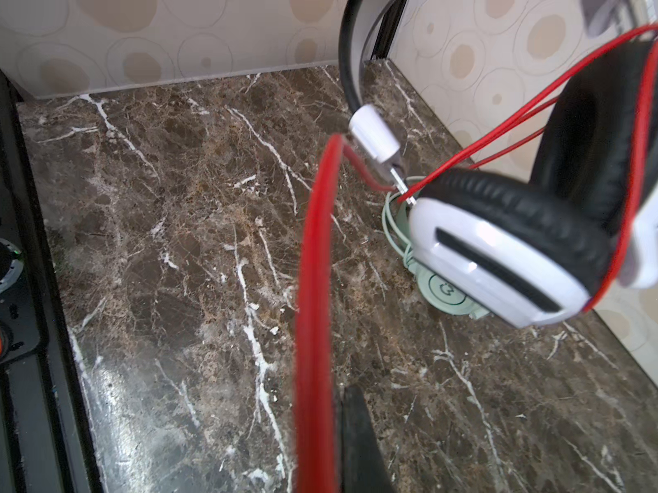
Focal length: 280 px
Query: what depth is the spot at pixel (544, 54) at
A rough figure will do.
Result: 45 cm.
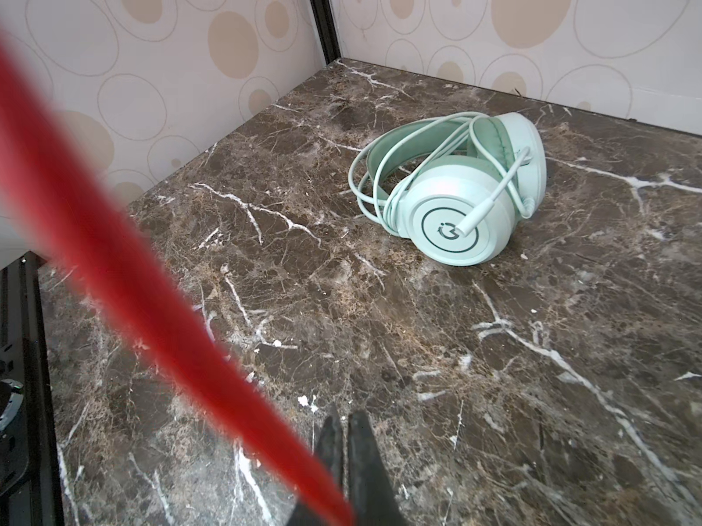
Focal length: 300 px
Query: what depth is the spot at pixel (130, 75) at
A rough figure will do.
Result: 50 cm.
